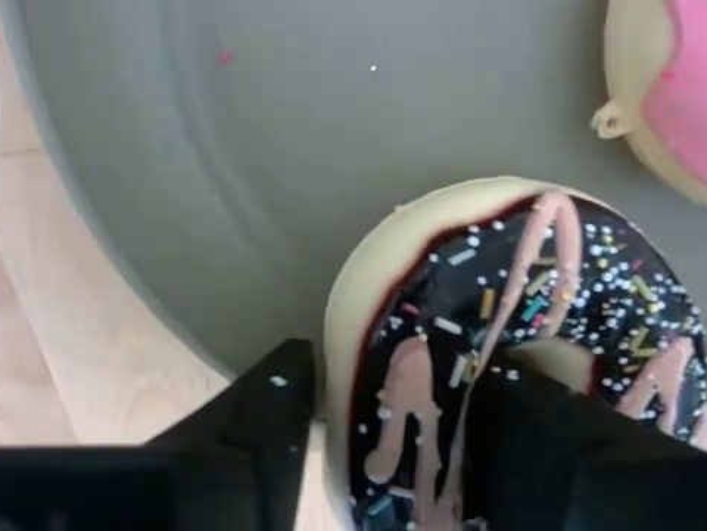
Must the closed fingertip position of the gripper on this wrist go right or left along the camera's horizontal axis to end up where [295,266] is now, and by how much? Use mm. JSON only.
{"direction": "left", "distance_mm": 20}

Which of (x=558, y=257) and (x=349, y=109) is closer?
(x=558, y=257)

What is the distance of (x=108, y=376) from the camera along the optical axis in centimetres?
12.5

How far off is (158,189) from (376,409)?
6.0cm

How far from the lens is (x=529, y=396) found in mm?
71

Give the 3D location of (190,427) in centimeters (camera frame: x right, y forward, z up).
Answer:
(-2.2, 6.2, -2.2)

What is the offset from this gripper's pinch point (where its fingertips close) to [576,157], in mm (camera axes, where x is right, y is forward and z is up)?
(45, 2, 44)

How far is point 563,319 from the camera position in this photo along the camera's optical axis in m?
0.08

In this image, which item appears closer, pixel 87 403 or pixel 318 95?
pixel 318 95

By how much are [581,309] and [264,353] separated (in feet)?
0.23

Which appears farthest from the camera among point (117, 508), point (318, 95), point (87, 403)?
point (87, 403)

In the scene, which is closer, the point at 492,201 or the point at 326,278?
the point at 492,201

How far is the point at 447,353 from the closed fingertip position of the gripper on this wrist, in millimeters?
33

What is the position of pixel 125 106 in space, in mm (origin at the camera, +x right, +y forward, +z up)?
(-42, 86, 29)

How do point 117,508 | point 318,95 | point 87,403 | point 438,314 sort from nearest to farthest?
1. point 117,508
2. point 438,314
3. point 318,95
4. point 87,403

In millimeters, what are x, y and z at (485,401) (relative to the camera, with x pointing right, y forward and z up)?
(22, 81, -23)

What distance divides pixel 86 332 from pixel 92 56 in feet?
0.23

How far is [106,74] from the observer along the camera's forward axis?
8.3cm

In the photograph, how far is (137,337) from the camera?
121 millimetres

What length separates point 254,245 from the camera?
106mm

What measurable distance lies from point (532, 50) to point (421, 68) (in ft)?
0.08

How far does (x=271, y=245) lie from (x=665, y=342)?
0.08 meters

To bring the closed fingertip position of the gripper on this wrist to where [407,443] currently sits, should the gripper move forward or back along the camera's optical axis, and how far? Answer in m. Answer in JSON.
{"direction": "back", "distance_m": 0.029}

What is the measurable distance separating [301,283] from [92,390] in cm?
6.8

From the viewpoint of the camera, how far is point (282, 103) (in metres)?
0.10

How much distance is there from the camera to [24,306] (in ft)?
0.37

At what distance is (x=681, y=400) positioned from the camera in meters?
0.09
